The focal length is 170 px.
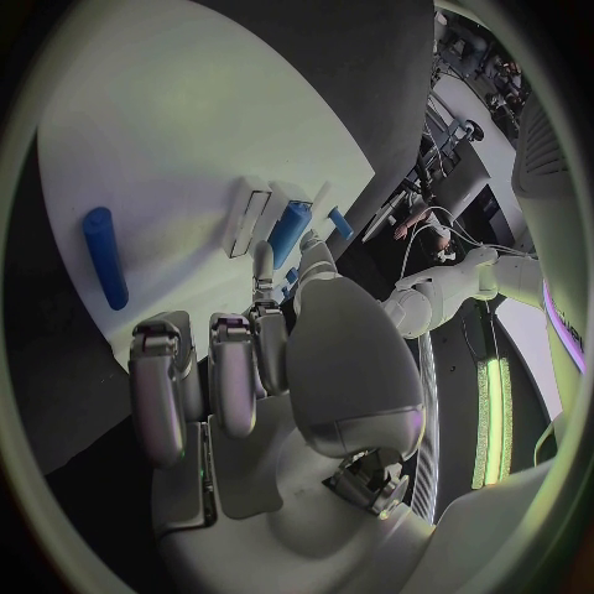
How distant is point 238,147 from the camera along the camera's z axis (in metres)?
0.080

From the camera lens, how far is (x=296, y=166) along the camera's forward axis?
125 mm

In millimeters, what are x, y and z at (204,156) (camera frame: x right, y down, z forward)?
(-47, -60, 70)

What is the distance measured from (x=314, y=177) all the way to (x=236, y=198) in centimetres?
8.9

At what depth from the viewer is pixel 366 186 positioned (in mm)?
295

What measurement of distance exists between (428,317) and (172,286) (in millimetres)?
430

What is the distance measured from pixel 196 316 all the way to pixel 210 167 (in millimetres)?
145

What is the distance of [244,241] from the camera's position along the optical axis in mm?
132

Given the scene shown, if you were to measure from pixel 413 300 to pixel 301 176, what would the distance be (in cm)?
31.1

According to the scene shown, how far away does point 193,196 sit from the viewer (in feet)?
0.268

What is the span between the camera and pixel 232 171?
0.089 meters

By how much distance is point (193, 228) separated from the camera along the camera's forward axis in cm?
9.8

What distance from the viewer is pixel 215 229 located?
0.114 meters

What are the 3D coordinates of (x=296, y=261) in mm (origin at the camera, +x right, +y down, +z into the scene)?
(7, -49, 293)

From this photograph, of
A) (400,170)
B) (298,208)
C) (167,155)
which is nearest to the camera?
(167,155)

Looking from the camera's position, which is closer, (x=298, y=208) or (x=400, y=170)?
(x=298, y=208)

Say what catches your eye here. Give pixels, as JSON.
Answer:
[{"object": "blue cylinder", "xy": [105, 256]}]

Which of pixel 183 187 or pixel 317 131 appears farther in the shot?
pixel 317 131
